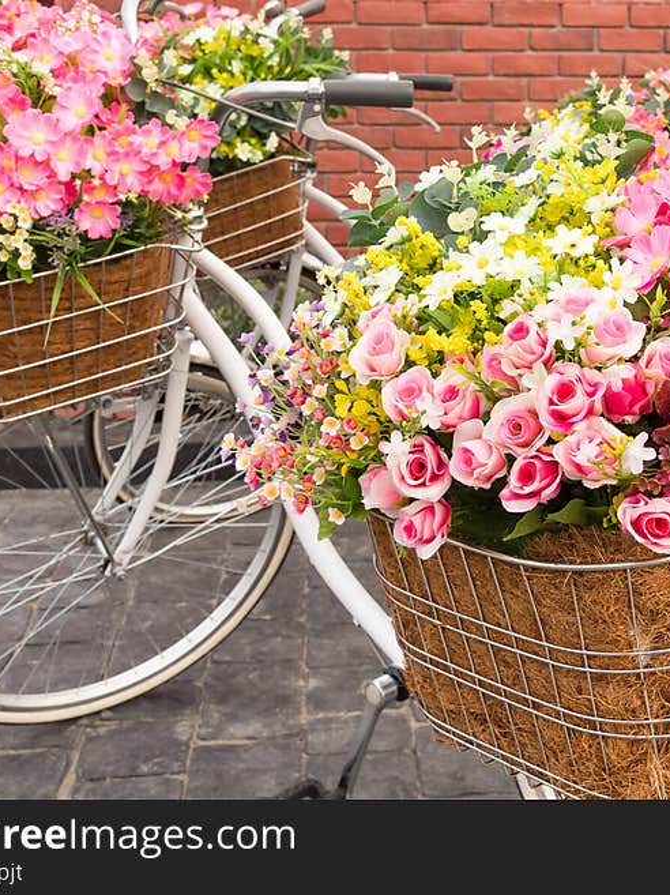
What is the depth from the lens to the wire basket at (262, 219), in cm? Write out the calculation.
Edge pixels: (257, 164), (257, 265)
Actual size across the view ≈ 26.5 cm
Size in pixels = 265 − 164 = 101 px
Focal length ≈ 1150 px
Depth = focal length × actual size ÷ size in pixels = 1150 × 26.5 ÷ 101 = 301.7 cm
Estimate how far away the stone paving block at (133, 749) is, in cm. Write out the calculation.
Edge pixels: (78, 757), (188, 761)
Actual size across the view ≈ 29.1 cm
Size in pixels = √((188 − 78)² + (761 − 757)²) = 110 px
Depth = focal length × actual size ÷ size in pixels = 1150 × 29.1 ÷ 110 = 304.2 cm
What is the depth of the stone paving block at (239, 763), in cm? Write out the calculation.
Edge pixels: (189, 767), (305, 766)
Actual size across the view ≈ 30.0 cm
Size in pixels = √((305 − 189)² + (767 − 766)²) = 116 px
Depth = focal length × actual size ÷ size in pixels = 1150 × 30.0 ÷ 116 = 297.4 cm
